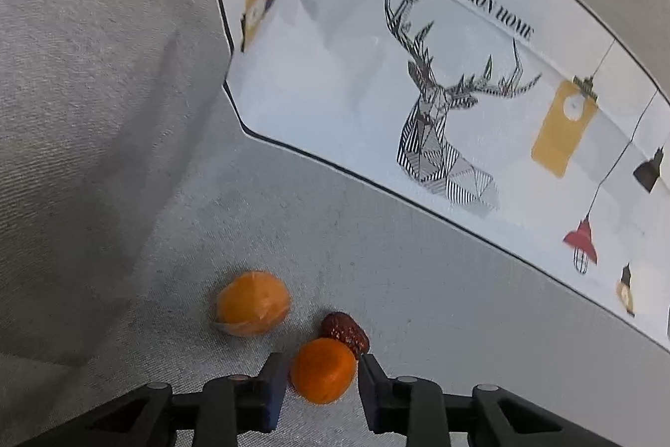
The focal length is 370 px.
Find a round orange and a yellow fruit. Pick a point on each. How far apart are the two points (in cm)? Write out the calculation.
Round orange: pixel (325, 365), depth: about 20.1 cm
Yellow fruit: pixel (255, 302), depth: about 20.0 cm
Offset across the image: about 5.2 cm
Depth offset = 20.1 - 20.0 = 0.1 cm
Total distance = sqrt(offset across the image^2 + depth offset^2) = sqrt(5.2^2 + 0.1^2) = 5.2 cm
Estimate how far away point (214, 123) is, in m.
0.234
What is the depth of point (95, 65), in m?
0.104
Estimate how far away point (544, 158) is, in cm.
35.8
